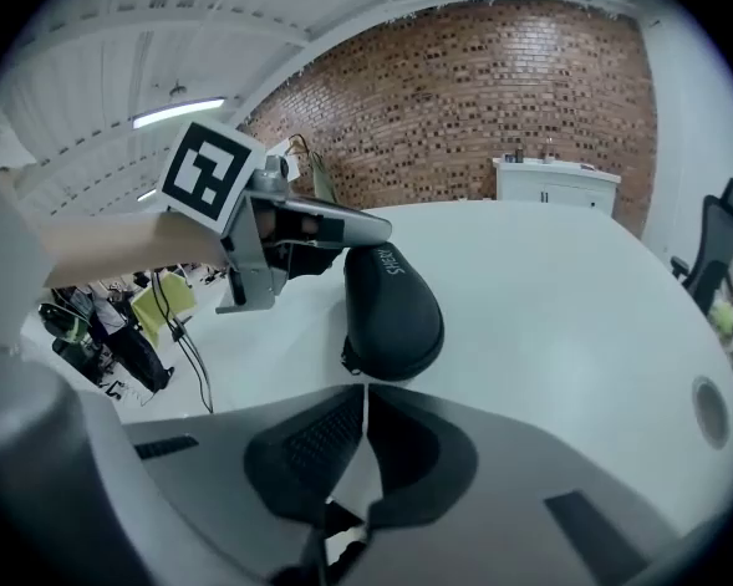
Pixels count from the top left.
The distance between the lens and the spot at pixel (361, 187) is 208.1 cm.
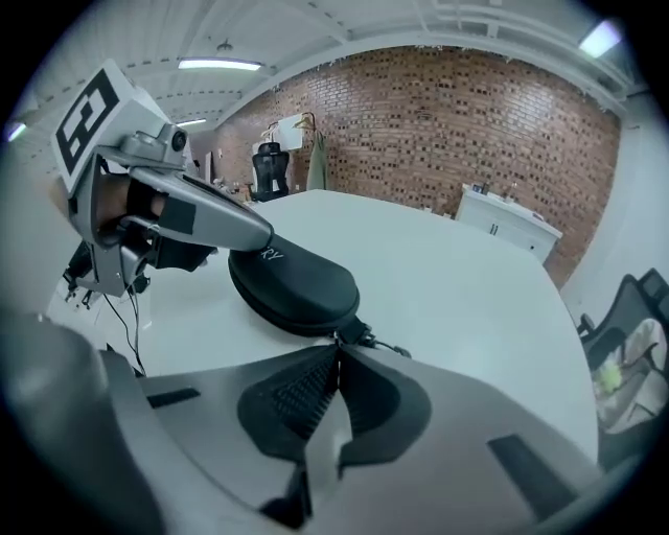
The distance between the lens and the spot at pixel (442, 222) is 36.6 cm.
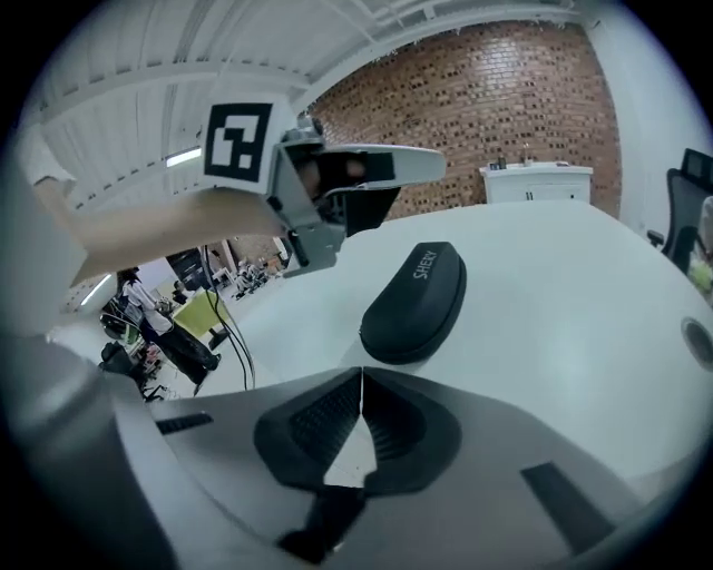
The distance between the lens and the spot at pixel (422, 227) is 43.4 cm.
